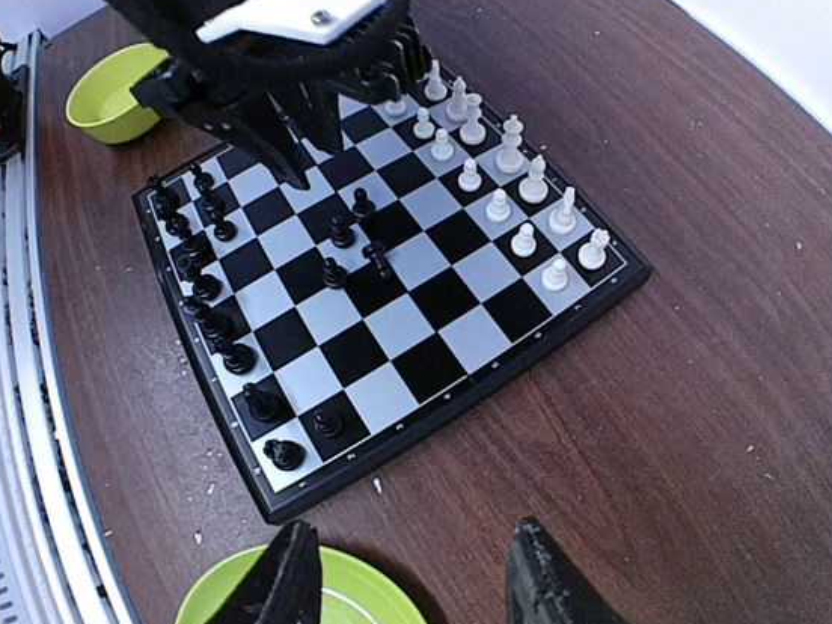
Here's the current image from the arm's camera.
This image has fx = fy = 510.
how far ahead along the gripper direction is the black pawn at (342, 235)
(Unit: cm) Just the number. 24.7
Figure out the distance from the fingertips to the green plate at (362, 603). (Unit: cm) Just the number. 19.3
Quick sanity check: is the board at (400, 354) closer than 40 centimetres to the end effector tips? yes
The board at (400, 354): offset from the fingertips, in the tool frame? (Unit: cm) 0.4 to the left / 7.7 down / 18.8 forward
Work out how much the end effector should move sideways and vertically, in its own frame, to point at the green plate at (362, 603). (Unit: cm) 2.4 to the left / 17.4 down
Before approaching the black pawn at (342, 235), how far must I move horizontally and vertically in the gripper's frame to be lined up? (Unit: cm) 4.1 to the left / 2.5 down
